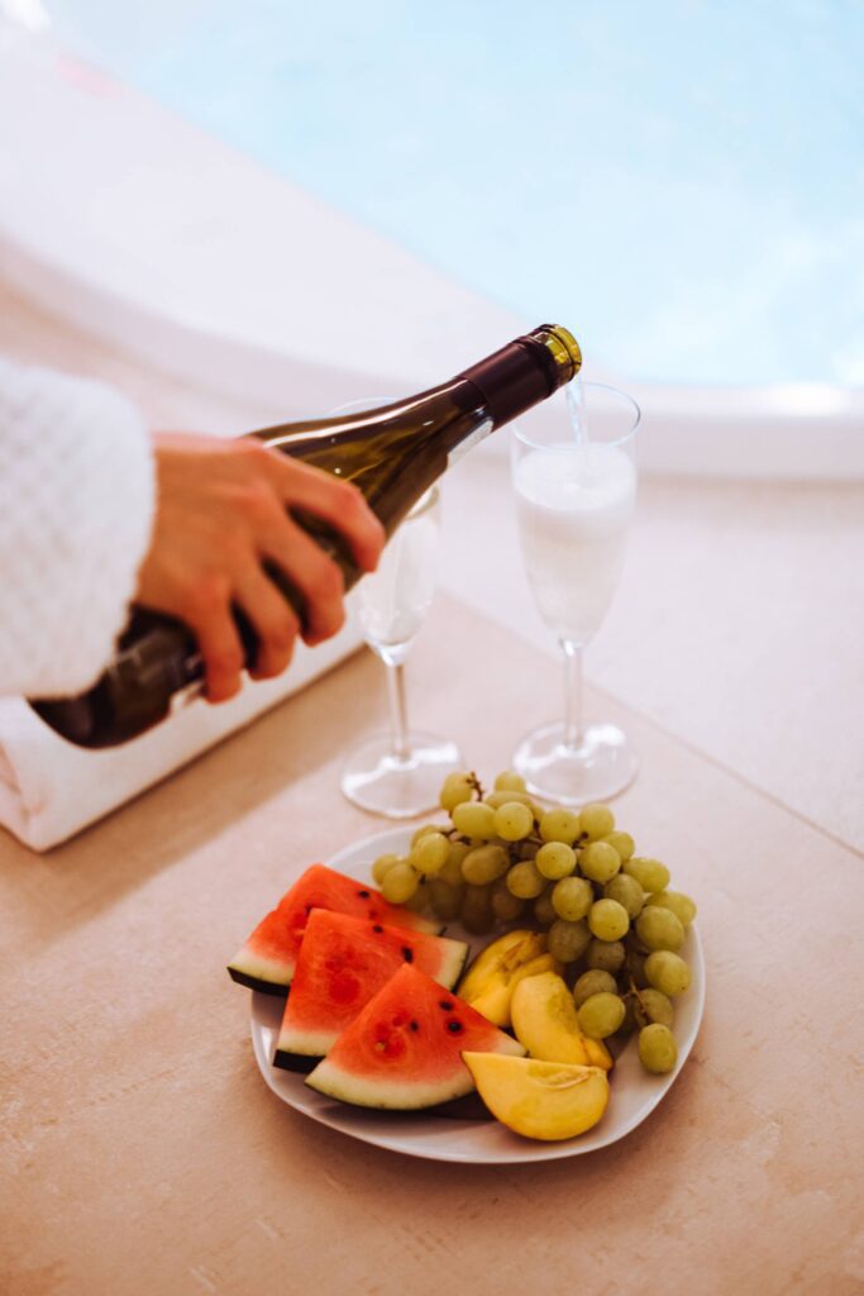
| the white plate at (473,1132) width (real) (cm) | 20 |
| width of the yellow peach wedge at (539,1094) (cm) | 4 |
| longer object the champagne flute at (574,572) vs the green glass bottle at (354,456) | green glass bottle |
| width of the green glass bottle at (354,456) in scene (cm) | 8 |
